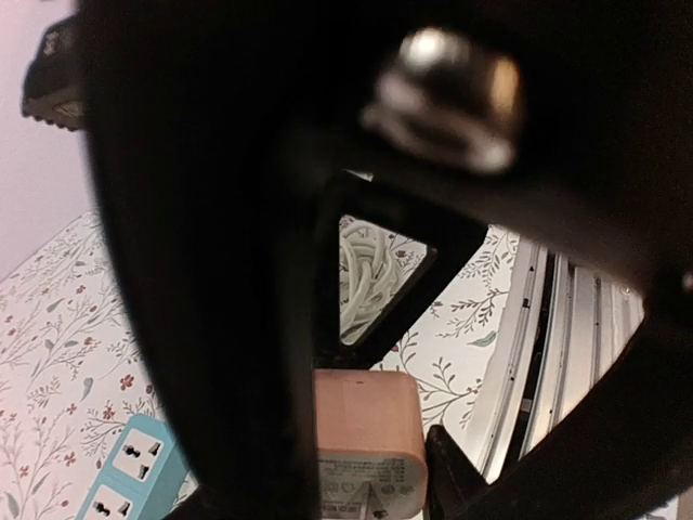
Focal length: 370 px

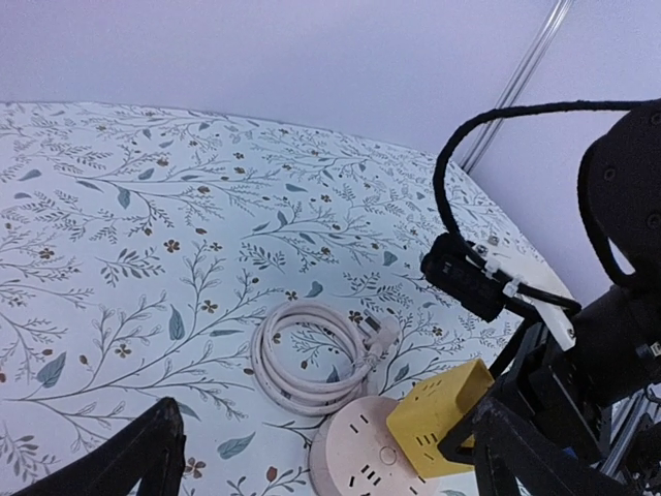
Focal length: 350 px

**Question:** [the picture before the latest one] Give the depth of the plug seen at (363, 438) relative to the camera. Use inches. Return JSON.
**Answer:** {"value_in": 3.2}

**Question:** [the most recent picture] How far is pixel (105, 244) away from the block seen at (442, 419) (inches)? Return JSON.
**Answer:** {"value_in": 12.6}

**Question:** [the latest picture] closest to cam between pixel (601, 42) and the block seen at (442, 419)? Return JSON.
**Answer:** {"value": "block seen at (442, 419)"}

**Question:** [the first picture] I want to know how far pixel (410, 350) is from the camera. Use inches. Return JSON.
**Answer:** {"value_in": 11.3}

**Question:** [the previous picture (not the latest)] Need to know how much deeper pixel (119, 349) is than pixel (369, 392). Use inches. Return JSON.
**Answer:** {"value_in": 8.6}

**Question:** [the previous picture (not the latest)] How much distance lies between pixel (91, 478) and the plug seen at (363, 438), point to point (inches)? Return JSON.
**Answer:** {"value_in": 11.1}

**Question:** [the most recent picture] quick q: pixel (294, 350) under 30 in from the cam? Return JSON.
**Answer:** {"value": true}

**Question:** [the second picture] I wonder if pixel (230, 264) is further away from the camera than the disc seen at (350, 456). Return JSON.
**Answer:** {"value": true}

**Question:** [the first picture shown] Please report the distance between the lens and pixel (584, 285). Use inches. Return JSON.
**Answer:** {"value_in": 12.1}

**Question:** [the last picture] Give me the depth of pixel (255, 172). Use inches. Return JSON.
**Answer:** {"value_in": 18.9}

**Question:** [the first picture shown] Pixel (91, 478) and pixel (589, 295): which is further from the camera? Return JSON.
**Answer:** {"value": "pixel (589, 295)"}

